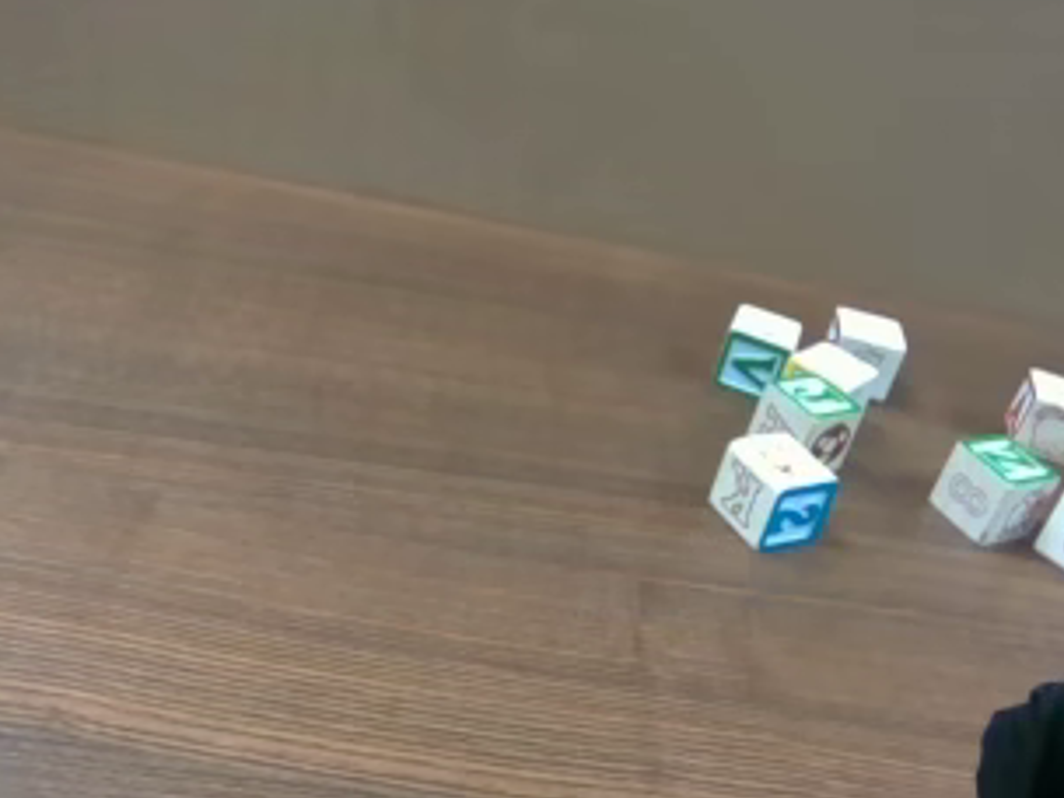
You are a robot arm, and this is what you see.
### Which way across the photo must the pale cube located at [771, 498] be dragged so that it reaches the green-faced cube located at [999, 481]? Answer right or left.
right

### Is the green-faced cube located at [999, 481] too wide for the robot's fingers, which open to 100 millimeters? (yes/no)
No.

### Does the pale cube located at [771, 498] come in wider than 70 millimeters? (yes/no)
No.

